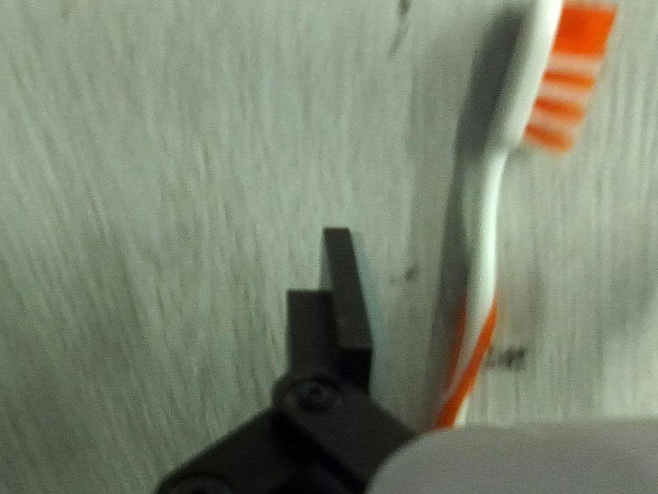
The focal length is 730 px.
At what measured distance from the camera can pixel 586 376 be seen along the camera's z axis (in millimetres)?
203

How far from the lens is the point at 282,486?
9.9 cm

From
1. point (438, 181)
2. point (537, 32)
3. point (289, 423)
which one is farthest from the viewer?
point (438, 181)

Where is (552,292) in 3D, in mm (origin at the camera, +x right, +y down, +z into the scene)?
(57, 12, 191)

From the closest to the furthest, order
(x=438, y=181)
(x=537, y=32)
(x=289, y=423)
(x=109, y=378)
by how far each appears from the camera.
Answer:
(x=289, y=423), (x=537, y=32), (x=438, y=181), (x=109, y=378)

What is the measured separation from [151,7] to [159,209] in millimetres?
48

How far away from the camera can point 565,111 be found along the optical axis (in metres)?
0.155

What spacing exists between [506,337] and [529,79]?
2.90 inches

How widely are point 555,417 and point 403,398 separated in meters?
0.043

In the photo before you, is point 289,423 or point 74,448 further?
point 74,448

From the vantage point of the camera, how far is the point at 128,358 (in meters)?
0.202

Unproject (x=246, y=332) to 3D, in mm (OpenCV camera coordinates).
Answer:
(-23, 23, 197)

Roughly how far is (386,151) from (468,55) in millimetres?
28

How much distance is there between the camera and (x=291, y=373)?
4.38 inches

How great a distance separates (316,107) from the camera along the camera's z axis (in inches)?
6.59

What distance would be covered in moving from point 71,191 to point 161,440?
8.4 cm

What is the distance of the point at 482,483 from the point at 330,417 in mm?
30

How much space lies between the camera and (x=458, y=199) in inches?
7.02

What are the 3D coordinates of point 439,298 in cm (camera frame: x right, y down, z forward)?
(2.8, 1.3, 19.1)

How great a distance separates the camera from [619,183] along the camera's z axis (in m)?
0.176

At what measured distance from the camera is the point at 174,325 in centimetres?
19.6

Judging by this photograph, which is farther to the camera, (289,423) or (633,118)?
(633,118)

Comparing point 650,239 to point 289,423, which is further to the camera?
point 650,239
